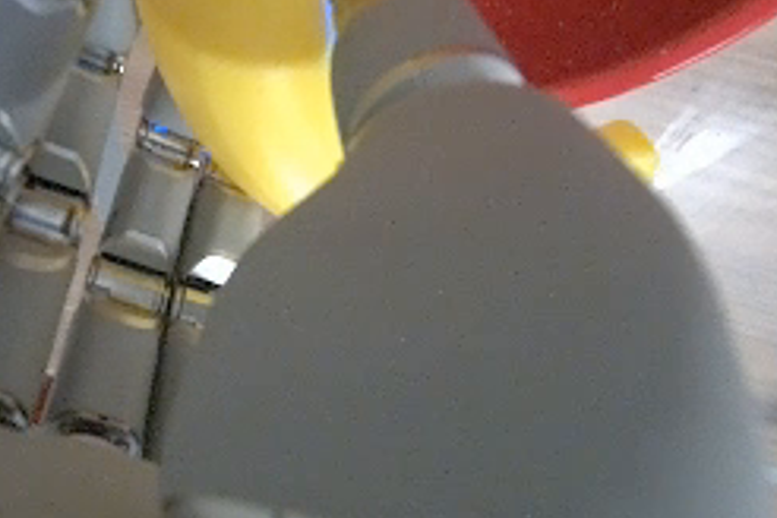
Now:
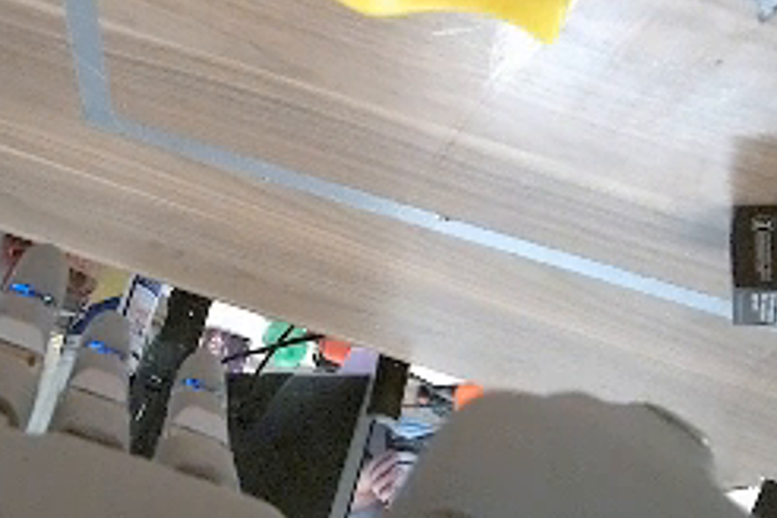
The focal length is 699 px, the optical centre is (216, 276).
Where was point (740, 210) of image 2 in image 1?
out of view
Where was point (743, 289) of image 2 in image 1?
out of view
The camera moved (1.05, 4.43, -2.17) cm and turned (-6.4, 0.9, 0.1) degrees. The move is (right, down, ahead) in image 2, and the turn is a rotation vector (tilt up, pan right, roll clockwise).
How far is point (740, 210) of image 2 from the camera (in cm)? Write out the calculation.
In image 1: out of view, so can't triangulate
Depth ≈ 34.4 cm
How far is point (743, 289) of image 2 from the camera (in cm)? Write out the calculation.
In image 1: out of view, so can't triangulate
Depth ≈ 33.1 cm
